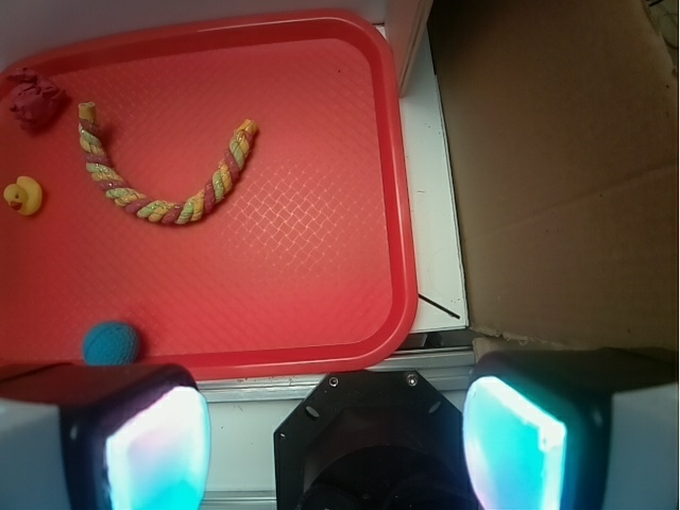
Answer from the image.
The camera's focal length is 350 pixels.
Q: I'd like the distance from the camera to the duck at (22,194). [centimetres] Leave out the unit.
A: 28.9
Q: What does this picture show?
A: A red tray holding a few small items, including a multicoloured twisted rope and a yellow toy duck, seen from above between parts of a gripper.
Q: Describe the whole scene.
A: A red tray with a textured surface sits on a white surface, holding a curved multicoloured rope, a yellow toy duck, a blue ball and a crumpled dark red object. Brown cardboard stands to the right of the tray. Two gripper fingers with glowing bluish pads and a black mounting piece appear along the bottom.
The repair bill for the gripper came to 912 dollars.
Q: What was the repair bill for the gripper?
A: 912 dollars
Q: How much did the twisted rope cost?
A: Can't tell from the photo.
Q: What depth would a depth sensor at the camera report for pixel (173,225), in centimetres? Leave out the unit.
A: 29.5
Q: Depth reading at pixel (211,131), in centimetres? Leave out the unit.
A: 30.1
